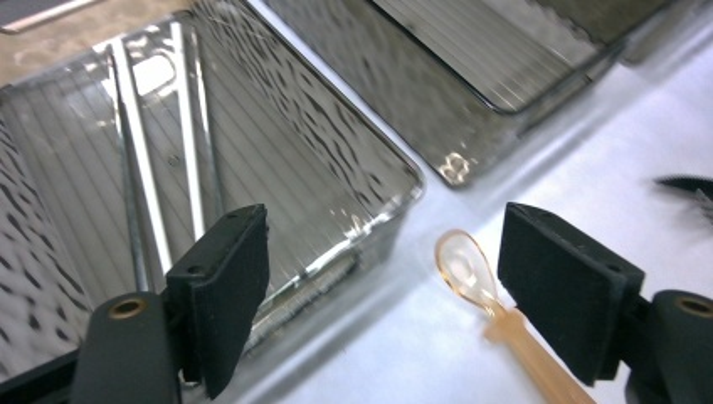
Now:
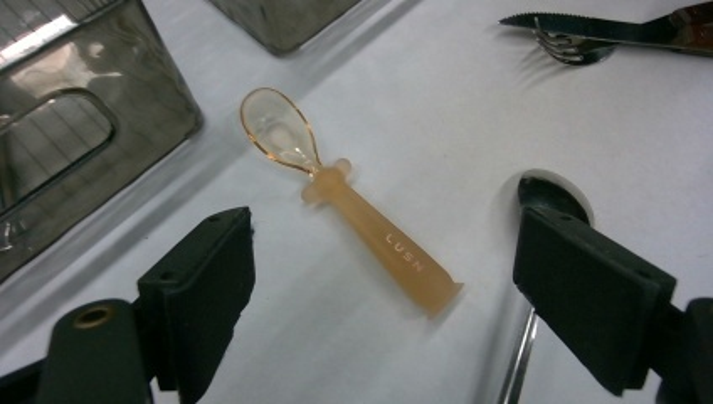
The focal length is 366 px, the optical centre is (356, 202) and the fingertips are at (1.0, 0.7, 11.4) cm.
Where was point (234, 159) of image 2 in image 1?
[418, 284]
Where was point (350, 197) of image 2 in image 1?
[530, 344]
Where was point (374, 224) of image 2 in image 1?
[553, 374]
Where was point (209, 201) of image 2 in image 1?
[396, 322]
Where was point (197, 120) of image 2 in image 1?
[389, 246]
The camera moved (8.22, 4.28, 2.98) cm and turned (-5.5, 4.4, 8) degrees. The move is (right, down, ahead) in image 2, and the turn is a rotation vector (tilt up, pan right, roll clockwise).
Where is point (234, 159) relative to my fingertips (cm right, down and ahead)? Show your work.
In image 1: (418, 284)
Lens distortion: small
Without the rotation = (418, 284) rotated by (5.5, -4.4, -8) degrees = (397, 240)
Parallax in x = 397 - 234 = 163 px
Pixels from centre = 397 - 356 = 41 px
Depth = (focal length * move right - pixels from centre * move ahead) / parallax = (366 * 8.22 - 41 * 2.98) / 163 = (3008.52 - 122.18) / 163 = 2886.34 / 163 = 17.7 cm
Right of the camera = (x - centre x) * depth / focal length = (234 - 356) * 17.7 / 366 = -5.9 cm
Down from the camera = (y - centre y) * depth / focal length = (159 - 202) * 17.7 / 366 = -2.1 cm
From the fingertips = (right, down, depth) - fingertips = (-5.9, -2.1, 17.7) - (1.0, 0.7, 11.4) = (-6.9, -2.8, 6.3) cm
Is that point where the fingertips would close? no
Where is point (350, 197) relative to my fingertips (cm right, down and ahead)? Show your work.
In image 1: (530, 344)
Lens distortion: small
Without the rotation = (530, 344) rotated by (5.5, -4.4, -8) degrees = (507, 279)
Parallax in x = 507 - 350 = 157 px
Pixels from centre = 507 - 356 = 151 px
Depth = (focal length * move right - pixels from centre * move ahead) / parallax = (366 * 8.22 - 151 * 2.98) / 157 = (3008.52 - 449.98) / 157 = 2558.54 / 157 = 16.3 cm
Right of the camera = (x - centre x) * depth / focal length = (350 - 356) * 16.3 / 366 = -0.3 cm
Down from the camera = (y - centre y) * depth / focal length = (197 - 202) * 16.3 / 366 = -0.2 cm
From the fingertips = (right, down, depth) - fingertips = (-0.3, -0.2, 16.3) - (1.0, 0.7, 11.4) = (-1.3, -0.9, 4.9) cm
Is that point where the fingertips would close? no
